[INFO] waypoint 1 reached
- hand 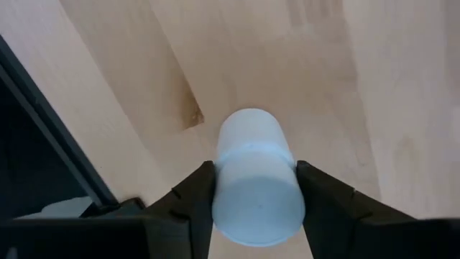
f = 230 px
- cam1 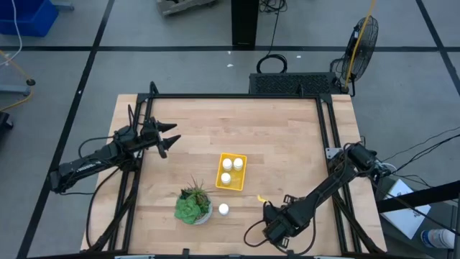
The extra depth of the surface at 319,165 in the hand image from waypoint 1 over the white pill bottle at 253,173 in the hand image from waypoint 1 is 0.069m.
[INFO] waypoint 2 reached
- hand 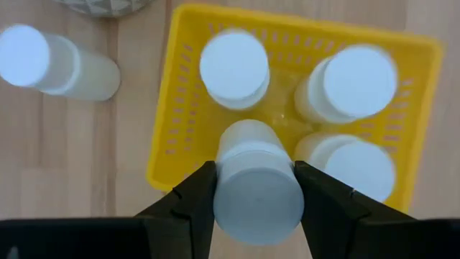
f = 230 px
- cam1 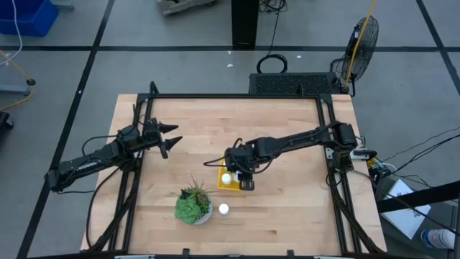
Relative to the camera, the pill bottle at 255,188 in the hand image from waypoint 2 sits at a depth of 0.083m.
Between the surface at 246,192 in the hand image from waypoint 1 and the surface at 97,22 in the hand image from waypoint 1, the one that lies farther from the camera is the surface at 97,22 in the hand image from waypoint 1.
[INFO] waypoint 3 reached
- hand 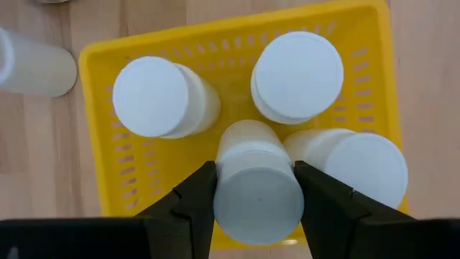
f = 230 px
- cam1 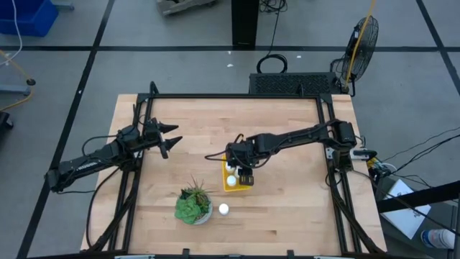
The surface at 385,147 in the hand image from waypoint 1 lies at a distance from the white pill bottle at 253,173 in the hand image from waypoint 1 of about 0.108m.
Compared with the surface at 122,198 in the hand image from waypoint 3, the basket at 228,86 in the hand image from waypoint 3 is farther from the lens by 0.038m.
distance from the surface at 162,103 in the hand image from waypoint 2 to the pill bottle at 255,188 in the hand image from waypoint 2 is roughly 0.083m
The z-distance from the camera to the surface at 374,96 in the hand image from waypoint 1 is 0.133m.
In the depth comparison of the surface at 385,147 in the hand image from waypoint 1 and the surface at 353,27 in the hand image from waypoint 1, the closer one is the surface at 353,27 in the hand image from waypoint 1.
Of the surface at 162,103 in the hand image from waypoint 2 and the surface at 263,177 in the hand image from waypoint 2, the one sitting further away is the surface at 162,103 in the hand image from waypoint 2.
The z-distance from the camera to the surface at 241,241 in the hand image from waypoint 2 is 0.085m.
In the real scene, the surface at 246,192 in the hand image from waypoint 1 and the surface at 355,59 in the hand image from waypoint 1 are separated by 0.098m, point to point.
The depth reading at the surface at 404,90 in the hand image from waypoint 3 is 0.156m.
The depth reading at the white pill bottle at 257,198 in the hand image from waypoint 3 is 0.083m.
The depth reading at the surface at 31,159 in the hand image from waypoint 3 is 0.191m.
